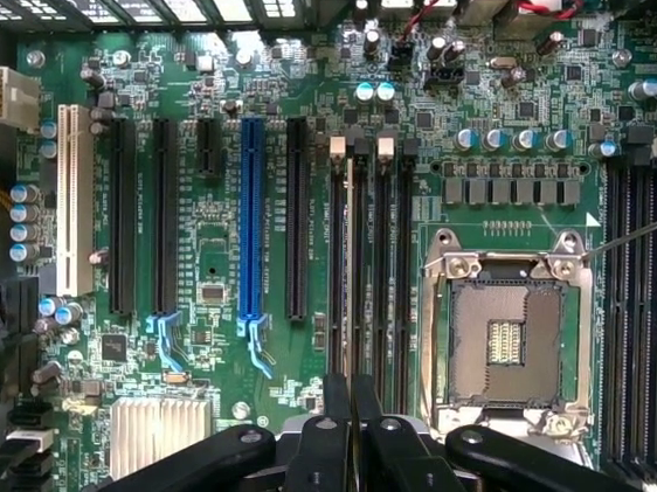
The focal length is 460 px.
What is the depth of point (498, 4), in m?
0.187
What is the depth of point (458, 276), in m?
0.207
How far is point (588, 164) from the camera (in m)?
0.207
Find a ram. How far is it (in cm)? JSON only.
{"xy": [348, 268], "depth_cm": 21.1}
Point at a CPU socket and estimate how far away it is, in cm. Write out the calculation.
Position in the image: (506, 333)
Opposite edges: (420, 332), (590, 336)
Size in pixels = √((590 - 420)² + (336 - 332)²) = 170 px
Actual size ≈ 7.7 cm
Distance from the camera = focal length × actual size / size in pixels = 460 × 7.7 / 170 = 20.8 cm
